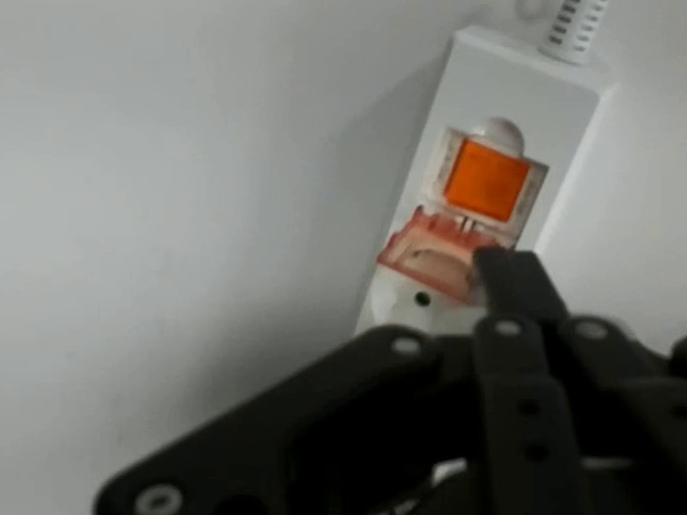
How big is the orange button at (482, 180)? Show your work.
Actual size ≈ 2.2 cm
Endpoints: (453, 169), (518, 194)
Apparent size = sqrt((518 - 453)^2 + (194 - 169)^2) = 70 px
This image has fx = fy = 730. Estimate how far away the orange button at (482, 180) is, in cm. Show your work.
Depth = focal length * actual size / apparent size = 730 * 2.2 / 70 = 22.9 cm
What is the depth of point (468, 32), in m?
0.22
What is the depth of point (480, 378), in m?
0.11
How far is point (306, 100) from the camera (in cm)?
27.2
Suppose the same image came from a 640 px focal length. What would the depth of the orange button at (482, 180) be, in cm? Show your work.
Depth = focal length * actual size / apparent size = 640 * 2.2 / 70 = 20.1 cm
